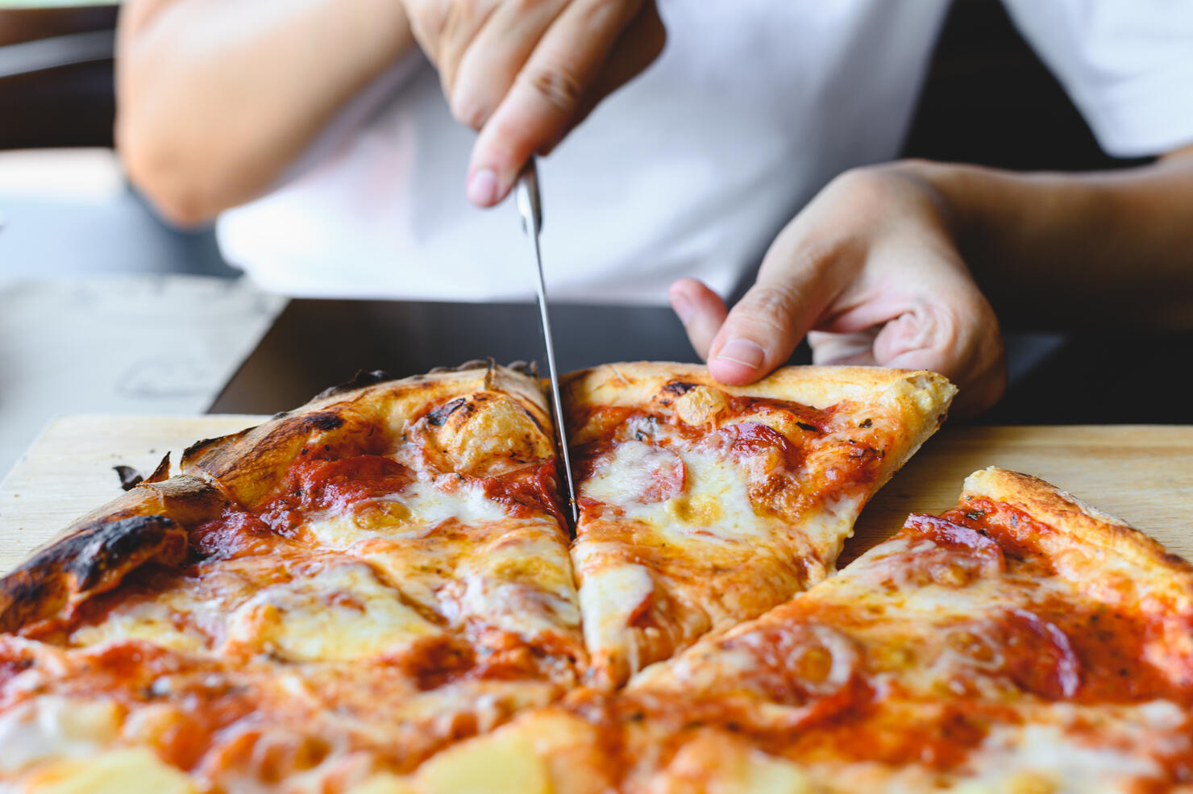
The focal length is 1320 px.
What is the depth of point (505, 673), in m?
0.318
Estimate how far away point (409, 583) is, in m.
0.342
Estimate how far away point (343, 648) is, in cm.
31.9
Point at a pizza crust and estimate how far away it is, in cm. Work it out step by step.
Pixel: (770, 386)
Edge pixels: (562, 383), (956, 390)
Size in the image = √((956 − 562)² + (390 − 383)²) = 394 px
True size ≈ 12.7 cm
Distance from the camera = focal length × true size / size in the image = 1320 × 12.7 / 394 = 42.5 cm
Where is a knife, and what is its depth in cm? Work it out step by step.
Pixel: (532, 231)
Edge pixels: (529, 160), (575, 525)
Size in the image = √((575 − 529)² + (525 − 160)²) = 368 px
True size ≈ 12.1 cm
Distance from the camera = focal length × true size / size in the image = 1320 × 12.1 / 368 = 43.4 cm
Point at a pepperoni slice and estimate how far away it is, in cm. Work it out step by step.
Pixel: (1038, 656)
Edge pixels: (1006, 615), (1071, 696)
Size in the image = √((1071 − 1006)² + (696 − 615)²) = 104 px
True size ≈ 2.5 cm
Distance from the camera = focal length × true size / size in the image = 1320 × 2.5 / 104 = 31.7 cm
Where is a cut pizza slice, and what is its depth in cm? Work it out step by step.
Pixel: (722, 492)
Edge pixels: (579, 577), (933, 373)
Size in the image = √((933 − 579)² + (577 − 373)²) = 409 px
True size ≈ 12.0 cm
Distance from the camera = focal length × true size / size in the image = 1320 × 12.0 / 409 = 38.7 cm
